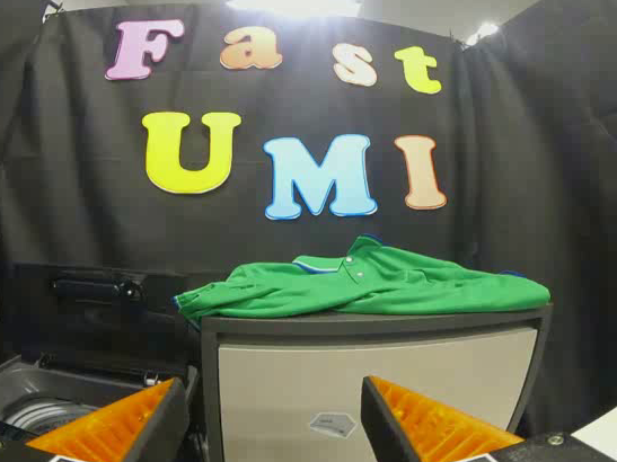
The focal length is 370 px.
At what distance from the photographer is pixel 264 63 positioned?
1201 millimetres

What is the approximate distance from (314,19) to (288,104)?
0.505 m

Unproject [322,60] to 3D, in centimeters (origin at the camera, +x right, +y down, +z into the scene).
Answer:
(5.9, -72.7, 123.9)

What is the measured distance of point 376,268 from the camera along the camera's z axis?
0.552 meters

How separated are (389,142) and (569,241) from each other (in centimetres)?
69.2

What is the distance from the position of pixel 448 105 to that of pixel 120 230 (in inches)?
49.48

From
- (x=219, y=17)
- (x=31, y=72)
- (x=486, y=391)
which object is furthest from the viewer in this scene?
(x=219, y=17)

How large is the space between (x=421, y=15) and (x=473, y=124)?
2012 millimetres

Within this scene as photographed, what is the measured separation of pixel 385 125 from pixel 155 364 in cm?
109.1

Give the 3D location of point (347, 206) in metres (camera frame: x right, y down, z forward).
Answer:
(0.127, -0.089, 1.174)

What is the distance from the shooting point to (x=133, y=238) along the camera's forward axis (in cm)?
102.7

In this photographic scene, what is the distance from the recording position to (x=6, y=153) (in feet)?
2.779

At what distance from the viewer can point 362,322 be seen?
0.316 metres

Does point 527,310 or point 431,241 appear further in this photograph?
point 431,241

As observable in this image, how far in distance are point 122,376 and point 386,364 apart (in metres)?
0.475

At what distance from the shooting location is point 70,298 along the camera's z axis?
54.1cm

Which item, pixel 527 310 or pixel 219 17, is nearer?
pixel 527 310

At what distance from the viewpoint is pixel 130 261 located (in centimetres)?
101.6

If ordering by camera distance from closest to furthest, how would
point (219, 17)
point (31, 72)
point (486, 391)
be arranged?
1. point (486, 391)
2. point (31, 72)
3. point (219, 17)

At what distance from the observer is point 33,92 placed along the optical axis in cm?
90.6

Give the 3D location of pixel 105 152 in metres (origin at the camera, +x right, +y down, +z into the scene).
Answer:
(-0.636, -0.286, 1.017)

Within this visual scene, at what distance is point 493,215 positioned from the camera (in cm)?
111.0

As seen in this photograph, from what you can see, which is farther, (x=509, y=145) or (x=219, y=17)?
(x=219, y=17)
